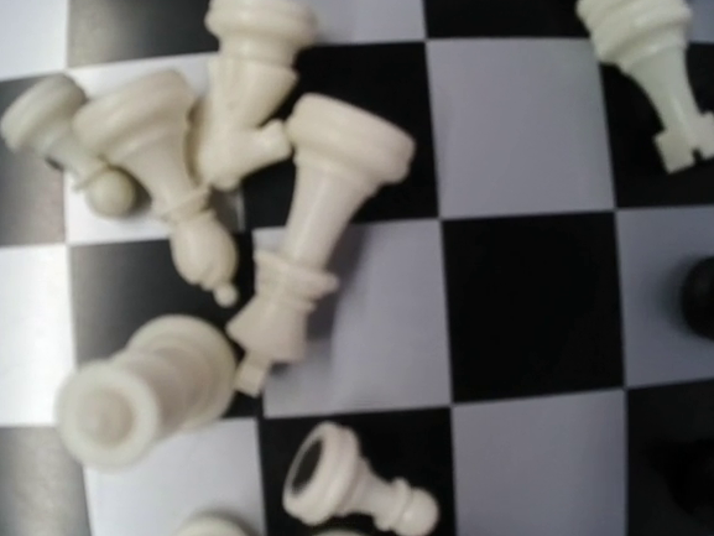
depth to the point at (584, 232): 107mm
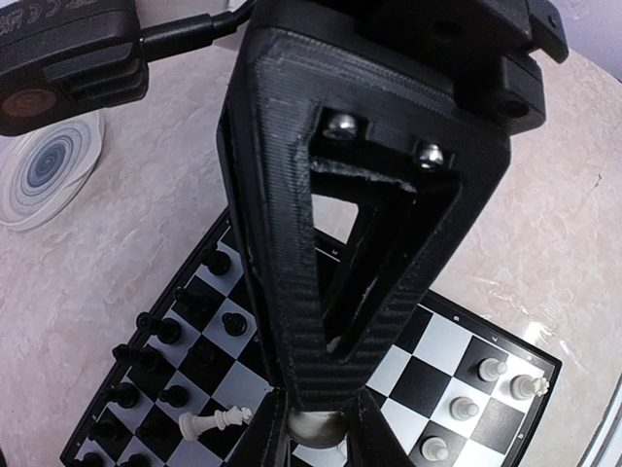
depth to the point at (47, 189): 309mm
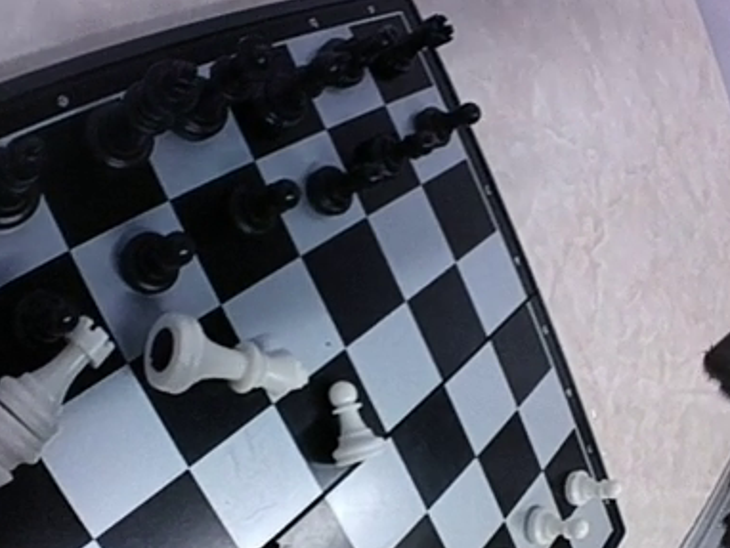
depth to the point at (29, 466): 139mm
